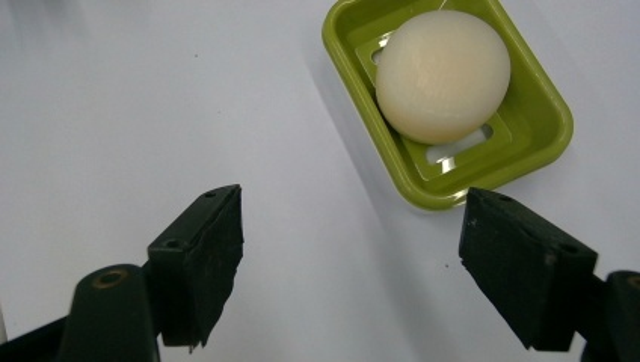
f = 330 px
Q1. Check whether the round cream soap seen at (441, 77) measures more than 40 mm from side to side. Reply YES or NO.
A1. YES

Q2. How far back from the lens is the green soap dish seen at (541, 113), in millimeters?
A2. 168 mm

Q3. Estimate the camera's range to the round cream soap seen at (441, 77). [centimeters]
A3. 15.6 cm

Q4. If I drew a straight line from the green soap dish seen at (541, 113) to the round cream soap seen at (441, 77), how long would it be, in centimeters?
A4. 6.0 cm

